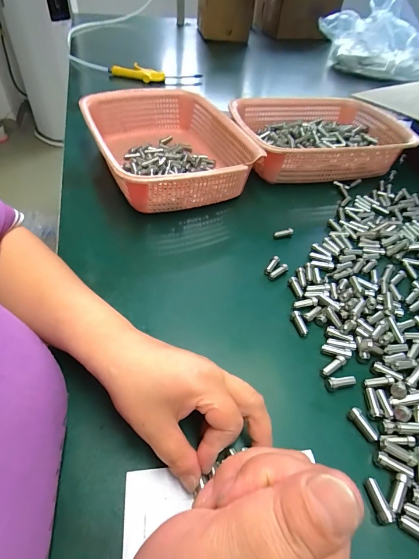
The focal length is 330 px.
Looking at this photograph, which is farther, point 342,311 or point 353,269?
point 353,269

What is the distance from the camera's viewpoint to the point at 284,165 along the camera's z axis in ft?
1.61

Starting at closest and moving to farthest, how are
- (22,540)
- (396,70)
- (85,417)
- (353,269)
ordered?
(22,540) < (85,417) < (353,269) < (396,70)

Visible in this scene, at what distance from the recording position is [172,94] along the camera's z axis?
0.60 metres

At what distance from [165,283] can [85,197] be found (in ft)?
0.69

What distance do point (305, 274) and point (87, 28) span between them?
1584 mm

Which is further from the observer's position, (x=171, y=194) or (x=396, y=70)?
(x=396, y=70)

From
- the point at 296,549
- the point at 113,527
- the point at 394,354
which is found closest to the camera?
the point at 296,549

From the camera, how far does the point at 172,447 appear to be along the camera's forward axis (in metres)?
0.22

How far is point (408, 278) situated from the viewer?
394 millimetres

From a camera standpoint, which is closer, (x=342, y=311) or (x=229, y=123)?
(x=342, y=311)

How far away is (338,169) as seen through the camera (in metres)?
0.53

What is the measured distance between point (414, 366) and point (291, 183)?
337mm

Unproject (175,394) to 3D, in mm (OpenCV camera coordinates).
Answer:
(-23, 77, 222)

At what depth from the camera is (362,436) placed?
0.887 ft

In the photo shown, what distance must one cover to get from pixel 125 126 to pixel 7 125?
7.207 feet

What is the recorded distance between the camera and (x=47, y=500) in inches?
7.93

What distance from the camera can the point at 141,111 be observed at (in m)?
0.59

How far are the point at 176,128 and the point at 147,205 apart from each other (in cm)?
28.0

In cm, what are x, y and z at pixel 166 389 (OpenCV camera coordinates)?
(-2.9, 7.4, 22.2)

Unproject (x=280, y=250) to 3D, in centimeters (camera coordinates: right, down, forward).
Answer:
(9.2, -3.8, 42.8)

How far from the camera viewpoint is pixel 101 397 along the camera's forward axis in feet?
0.89

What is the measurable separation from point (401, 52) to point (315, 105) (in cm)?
54.3
